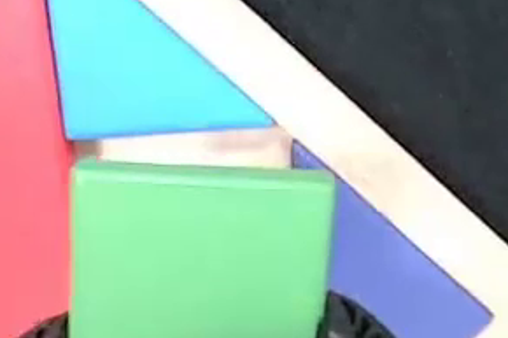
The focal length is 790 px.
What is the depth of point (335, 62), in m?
0.140
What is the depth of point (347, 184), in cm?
14.2
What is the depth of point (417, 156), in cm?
14.5
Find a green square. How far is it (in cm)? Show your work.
Pixel: (198, 261)
Edges: (73, 283), (324, 294)
Span in the image = √((324 − 73)² + (294 − 283)²) = 251 px
Physical span ≈ 3.9 cm
Distance from the camera = focal length × physical span / span in the image = 790 × 3.9 / 251 = 12.3 cm
